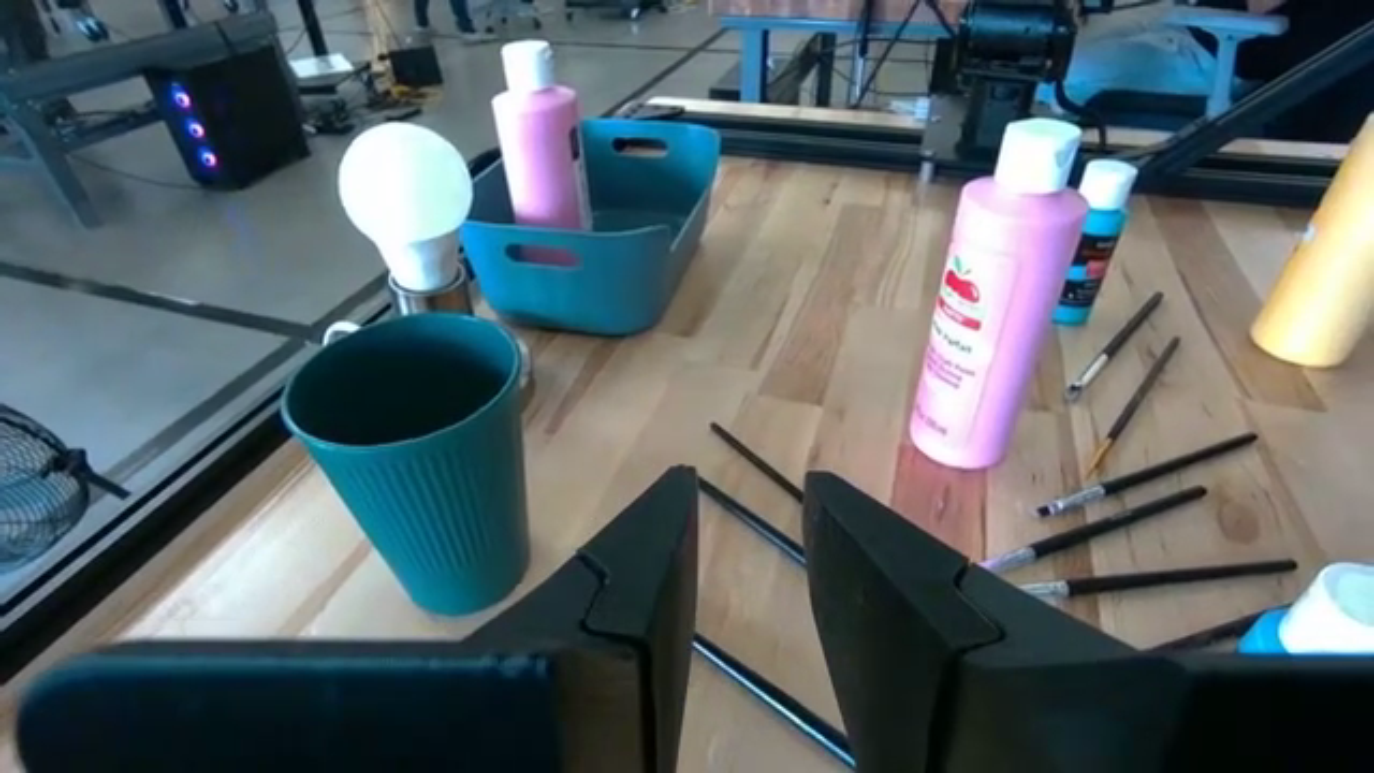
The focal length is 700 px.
Would a ruler show the teal cup @ (402, 398) as wider than 20 centimeters?
1: Yes 2: No
2
How wide is the white light bulb @ (402, 168) from the gripper's point of view?
1: 15 centimeters 2: 6 centimeters 3: 9 centimeters
2
Find the depth of the pink paint bottle @ (1018, 222).
1: 27 centimeters 2: 54 centimeters
1
